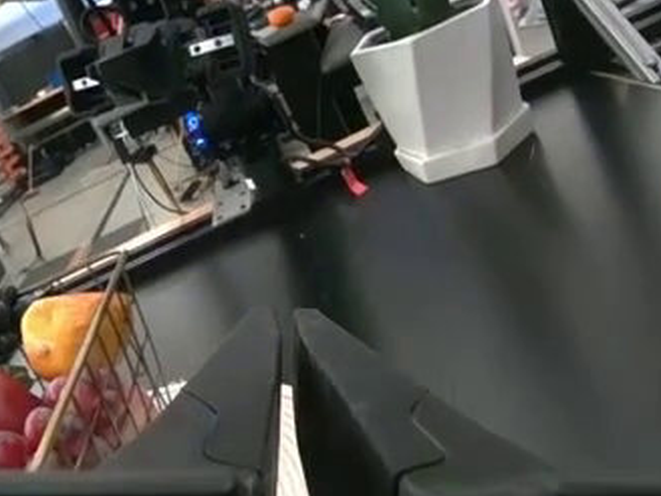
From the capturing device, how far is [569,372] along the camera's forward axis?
301 millimetres

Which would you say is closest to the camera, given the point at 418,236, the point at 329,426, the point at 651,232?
the point at 329,426

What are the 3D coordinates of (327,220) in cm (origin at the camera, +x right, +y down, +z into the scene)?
(-0.4, -2.2, 51.7)

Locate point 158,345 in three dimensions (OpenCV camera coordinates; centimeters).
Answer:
(-12.4, 7.0, 45.9)

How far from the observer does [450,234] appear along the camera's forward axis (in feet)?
1.40

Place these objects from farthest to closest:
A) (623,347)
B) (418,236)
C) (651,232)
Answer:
(418,236) → (651,232) → (623,347)

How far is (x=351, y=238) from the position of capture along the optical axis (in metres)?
0.48

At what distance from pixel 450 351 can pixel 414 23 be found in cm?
34.2

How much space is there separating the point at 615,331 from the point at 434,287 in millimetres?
104

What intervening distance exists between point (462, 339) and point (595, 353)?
0.204 feet

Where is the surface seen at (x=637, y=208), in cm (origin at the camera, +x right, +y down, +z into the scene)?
(16.0, -2.1, 37.3)

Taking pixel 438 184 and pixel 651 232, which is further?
pixel 438 184

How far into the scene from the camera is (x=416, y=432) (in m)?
0.07

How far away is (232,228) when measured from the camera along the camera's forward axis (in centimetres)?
57.7

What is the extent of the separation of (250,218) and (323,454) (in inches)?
19.83

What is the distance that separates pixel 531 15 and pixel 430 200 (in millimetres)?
329

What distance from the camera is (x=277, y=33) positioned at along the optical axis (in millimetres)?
1068

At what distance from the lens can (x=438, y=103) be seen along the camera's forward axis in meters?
0.52

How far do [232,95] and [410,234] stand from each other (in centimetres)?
31.3

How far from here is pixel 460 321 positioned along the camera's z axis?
0.36 metres

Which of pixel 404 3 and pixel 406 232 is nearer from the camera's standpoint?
pixel 406 232

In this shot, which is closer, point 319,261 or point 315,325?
point 315,325

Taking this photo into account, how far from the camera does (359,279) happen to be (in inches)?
16.80
